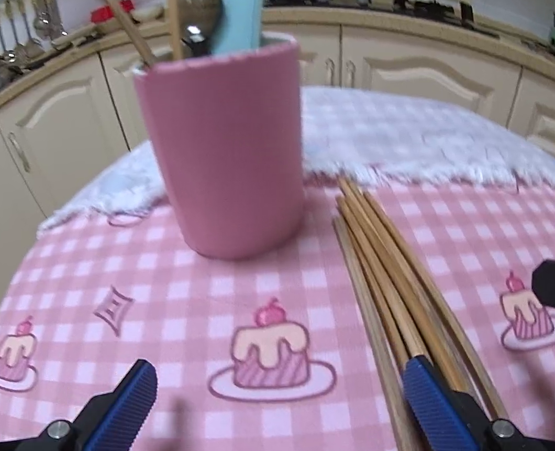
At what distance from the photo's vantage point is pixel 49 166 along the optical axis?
0.836 meters

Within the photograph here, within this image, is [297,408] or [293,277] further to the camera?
[293,277]

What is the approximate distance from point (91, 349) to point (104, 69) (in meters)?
1.126

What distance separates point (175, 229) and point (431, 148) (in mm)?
223

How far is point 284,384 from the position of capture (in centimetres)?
12.5

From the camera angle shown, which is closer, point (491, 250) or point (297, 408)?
point (297, 408)

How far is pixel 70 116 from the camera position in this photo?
0.869 m

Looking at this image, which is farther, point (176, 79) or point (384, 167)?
point (384, 167)

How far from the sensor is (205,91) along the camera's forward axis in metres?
0.117

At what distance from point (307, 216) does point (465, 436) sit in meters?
0.159

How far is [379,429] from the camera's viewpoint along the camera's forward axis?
0.106 metres

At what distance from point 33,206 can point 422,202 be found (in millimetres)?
1054

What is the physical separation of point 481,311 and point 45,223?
32.1cm

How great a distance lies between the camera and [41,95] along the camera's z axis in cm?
73.6

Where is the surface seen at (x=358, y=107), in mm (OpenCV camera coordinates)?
(87, -131, 329)

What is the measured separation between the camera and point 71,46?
31.19 inches

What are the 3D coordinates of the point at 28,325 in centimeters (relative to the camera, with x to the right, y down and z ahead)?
(-16.0, 5.6, 15.3)

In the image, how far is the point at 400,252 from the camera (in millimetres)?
173

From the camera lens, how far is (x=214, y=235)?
170mm

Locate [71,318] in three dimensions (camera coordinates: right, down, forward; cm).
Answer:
(-12.1, 5.0, 15.5)

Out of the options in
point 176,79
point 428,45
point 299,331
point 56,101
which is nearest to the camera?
point 176,79

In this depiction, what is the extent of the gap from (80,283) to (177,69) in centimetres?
14.3

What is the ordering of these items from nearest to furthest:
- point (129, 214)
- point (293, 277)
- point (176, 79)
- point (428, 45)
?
point (176, 79) < point (293, 277) < point (129, 214) < point (428, 45)
